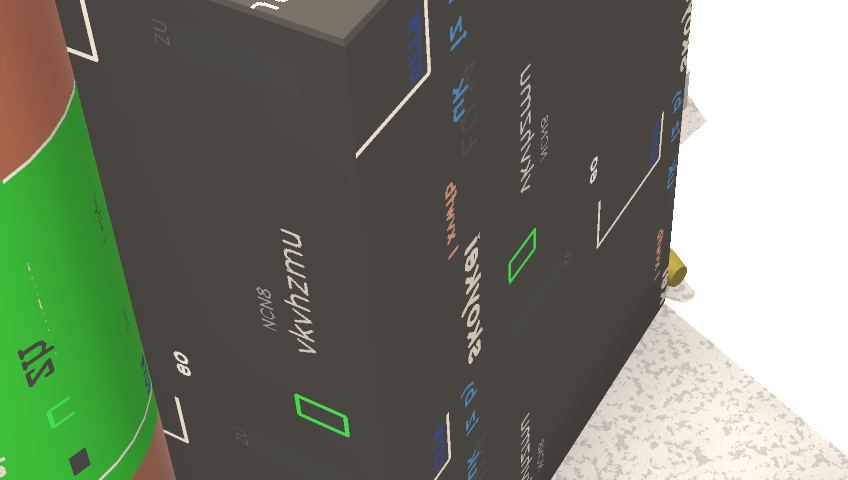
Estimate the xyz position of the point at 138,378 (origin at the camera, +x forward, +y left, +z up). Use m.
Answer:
(0.419, 0.073, -0.035)

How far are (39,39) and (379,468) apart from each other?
0.115m

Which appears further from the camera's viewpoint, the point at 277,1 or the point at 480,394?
the point at 480,394

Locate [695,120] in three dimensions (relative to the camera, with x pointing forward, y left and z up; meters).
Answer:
(0.574, -0.095, 0.042)

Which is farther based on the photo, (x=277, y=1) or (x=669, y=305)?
(x=669, y=305)

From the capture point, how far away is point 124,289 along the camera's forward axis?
0.403m

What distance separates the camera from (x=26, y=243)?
352mm

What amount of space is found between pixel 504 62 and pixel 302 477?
0.108 m

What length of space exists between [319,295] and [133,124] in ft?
0.160

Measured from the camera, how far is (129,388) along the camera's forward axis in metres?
0.413

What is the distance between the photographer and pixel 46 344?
1.223ft

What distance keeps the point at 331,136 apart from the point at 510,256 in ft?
0.318

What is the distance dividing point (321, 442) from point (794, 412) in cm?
18.0

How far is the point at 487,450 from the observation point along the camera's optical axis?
1.337 feet

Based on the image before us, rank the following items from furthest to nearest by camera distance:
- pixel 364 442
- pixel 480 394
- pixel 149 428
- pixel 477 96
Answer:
pixel 149 428 → pixel 480 394 → pixel 364 442 → pixel 477 96

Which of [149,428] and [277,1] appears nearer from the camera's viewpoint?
[277,1]

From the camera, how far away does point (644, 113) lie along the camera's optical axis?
16.82 inches

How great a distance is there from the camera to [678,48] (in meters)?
0.434

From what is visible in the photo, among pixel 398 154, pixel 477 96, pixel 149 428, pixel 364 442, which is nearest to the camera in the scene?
pixel 398 154

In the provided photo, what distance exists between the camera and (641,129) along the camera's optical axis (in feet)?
1.410

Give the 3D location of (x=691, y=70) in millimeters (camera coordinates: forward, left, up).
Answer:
(593, -96, 61)

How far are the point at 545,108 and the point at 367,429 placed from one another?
0.264ft

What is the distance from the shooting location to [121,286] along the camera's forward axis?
0.400 meters
